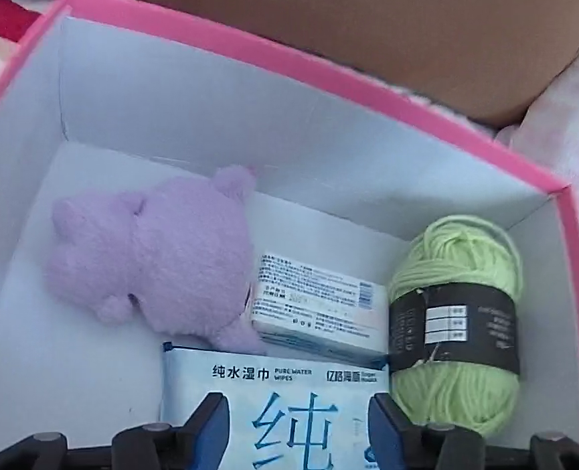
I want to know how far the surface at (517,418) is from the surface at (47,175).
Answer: about 301 millimetres
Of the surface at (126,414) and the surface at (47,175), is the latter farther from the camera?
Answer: yes
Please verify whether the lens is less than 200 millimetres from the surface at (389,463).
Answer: yes
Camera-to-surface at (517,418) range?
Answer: about 246 millimetres
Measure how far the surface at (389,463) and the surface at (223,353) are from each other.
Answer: about 142 millimetres
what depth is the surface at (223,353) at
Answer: about 237 millimetres
